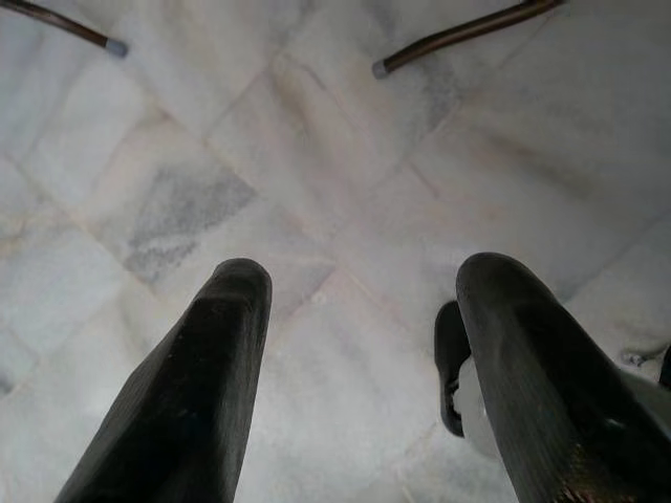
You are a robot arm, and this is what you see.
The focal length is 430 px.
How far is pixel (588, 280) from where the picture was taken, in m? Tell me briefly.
Somewhere near 0.615 metres.
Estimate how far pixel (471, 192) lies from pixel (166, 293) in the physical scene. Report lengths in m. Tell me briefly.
About 0.511 metres.
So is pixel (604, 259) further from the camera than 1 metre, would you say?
nope
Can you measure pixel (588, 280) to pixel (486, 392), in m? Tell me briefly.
0.624 metres or so.
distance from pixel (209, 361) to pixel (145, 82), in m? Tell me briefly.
Roughly 0.787 metres in a straight line.
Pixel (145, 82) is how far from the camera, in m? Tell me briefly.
That's 0.720 metres.
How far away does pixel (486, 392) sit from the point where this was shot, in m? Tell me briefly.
The depth is 0.087 metres.
